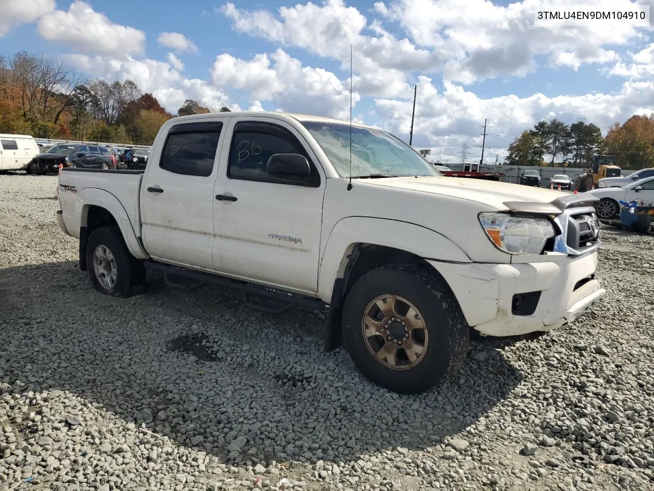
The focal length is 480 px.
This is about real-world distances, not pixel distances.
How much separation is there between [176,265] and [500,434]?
3309 mm

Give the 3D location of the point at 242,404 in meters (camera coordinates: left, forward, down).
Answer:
(0.57, 3.23, 1.08)

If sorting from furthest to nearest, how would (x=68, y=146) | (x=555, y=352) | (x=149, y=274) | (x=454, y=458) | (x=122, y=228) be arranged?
1. (x=68, y=146)
2. (x=149, y=274)
3. (x=122, y=228)
4. (x=555, y=352)
5. (x=454, y=458)

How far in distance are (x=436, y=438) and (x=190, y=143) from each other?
337 cm

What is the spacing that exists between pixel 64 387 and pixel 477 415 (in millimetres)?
2862

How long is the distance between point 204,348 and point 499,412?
7.90 feet

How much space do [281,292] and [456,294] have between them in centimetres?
153

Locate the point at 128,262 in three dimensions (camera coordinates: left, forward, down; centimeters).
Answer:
(215, 514, 18)

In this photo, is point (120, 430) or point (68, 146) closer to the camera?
point (120, 430)

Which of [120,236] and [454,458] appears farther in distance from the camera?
[120,236]

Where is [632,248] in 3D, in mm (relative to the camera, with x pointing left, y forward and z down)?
(-6207, 9648, 67)

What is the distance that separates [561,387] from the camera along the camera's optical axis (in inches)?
139

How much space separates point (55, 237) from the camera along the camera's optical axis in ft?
29.4

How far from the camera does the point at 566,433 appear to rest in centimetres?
299

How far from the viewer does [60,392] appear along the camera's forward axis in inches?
129

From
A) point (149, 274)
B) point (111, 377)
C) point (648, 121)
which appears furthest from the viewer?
point (648, 121)

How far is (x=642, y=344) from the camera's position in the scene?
172 inches

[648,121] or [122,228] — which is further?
[648,121]

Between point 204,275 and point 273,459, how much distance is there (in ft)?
7.05

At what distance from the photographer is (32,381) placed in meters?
3.38

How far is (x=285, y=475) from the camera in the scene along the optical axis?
257 cm

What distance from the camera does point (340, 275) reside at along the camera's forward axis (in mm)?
3473

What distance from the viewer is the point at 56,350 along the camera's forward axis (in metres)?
3.91
